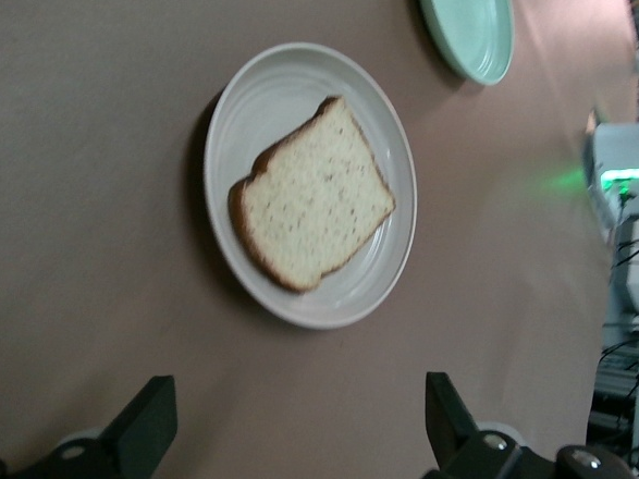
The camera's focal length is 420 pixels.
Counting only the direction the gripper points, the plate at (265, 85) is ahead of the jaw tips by 14 centimetres.
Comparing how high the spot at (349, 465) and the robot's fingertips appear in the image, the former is lower.
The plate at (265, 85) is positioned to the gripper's left.
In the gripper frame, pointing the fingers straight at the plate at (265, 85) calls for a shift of 3 centimetres to the left and 14 centimetres up.
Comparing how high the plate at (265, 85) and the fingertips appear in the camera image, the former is higher.
